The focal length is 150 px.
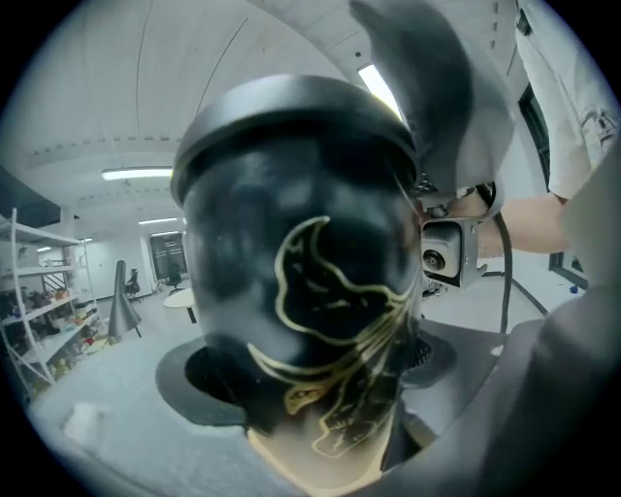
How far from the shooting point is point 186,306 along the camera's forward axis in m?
1.148

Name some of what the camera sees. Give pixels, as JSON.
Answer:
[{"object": "bottle", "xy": [301, 243]}]
